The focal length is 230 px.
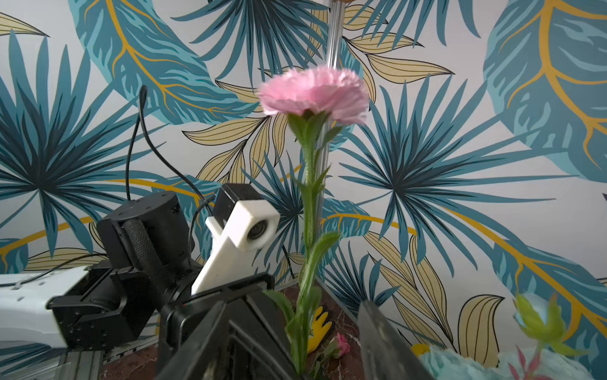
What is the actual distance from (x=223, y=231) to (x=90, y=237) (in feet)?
2.005

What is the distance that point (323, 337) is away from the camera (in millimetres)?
736

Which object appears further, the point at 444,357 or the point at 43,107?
the point at 43,107

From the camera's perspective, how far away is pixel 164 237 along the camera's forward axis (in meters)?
0.209

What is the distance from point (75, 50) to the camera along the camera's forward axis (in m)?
0.429

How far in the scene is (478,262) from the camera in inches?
20.85

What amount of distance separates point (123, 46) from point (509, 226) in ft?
2.863

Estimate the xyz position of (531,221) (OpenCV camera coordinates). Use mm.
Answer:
(424, 53, 454)

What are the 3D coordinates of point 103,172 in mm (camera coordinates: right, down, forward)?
(-477, -39, 523)

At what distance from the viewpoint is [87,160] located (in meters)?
0.499

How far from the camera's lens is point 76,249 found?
54.5 cm

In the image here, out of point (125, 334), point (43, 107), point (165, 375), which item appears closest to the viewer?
point (165, 375)

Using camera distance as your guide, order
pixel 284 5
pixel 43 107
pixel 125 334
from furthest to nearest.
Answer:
pixel 284 5, pixel 43 107, pixel 125 334

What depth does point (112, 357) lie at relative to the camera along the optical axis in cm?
65.3

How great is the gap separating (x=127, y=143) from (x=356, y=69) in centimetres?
66.4

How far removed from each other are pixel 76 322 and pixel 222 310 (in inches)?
9.12

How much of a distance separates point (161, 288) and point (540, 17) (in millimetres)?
675

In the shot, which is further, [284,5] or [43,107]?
[284,5]

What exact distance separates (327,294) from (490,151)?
686mm

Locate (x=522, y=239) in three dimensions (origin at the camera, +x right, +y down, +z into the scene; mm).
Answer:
(419, 87, 466)

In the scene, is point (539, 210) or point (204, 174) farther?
point (204, 174)

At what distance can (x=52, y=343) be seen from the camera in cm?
21.7

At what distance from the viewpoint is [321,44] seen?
73.6 centimetres
